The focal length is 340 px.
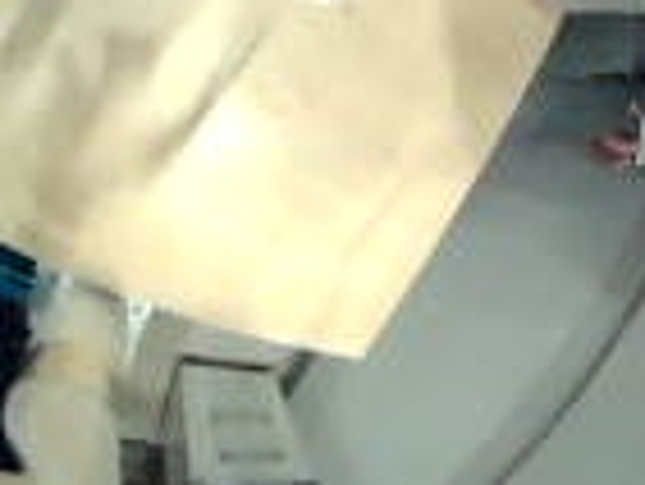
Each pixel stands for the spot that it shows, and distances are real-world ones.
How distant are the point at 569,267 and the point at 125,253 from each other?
82.1 centimetres

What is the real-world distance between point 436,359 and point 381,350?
212mm

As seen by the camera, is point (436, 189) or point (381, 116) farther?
point (436, 189)

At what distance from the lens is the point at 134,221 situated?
0.302 m

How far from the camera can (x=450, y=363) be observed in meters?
0.848

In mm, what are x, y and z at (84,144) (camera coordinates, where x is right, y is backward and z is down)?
(-207, -257, -76)

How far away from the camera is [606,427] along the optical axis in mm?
498

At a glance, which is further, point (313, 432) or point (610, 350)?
point (313, 432)

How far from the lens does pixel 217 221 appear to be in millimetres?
328

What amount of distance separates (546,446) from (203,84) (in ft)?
2.847

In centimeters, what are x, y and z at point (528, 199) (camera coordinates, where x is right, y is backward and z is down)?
(53.5, -79.2, -10.2)

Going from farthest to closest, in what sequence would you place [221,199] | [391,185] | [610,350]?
[610,350], [391,185], [221,199]

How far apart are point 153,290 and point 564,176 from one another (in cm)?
88.6

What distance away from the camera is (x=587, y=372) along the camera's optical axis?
569 millimetres

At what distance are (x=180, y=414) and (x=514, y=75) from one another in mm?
1284

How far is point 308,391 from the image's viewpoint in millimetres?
1286

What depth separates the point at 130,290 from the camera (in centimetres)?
32.9

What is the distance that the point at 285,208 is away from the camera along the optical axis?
346 mm

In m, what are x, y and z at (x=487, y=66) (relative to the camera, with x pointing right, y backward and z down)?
(0.196, -0.347, -0.209)

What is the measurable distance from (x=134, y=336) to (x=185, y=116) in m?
0.253

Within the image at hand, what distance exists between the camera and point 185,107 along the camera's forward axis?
0.894 ft

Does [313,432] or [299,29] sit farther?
[313,432]

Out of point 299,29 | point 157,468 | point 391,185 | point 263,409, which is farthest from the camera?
point 157,468
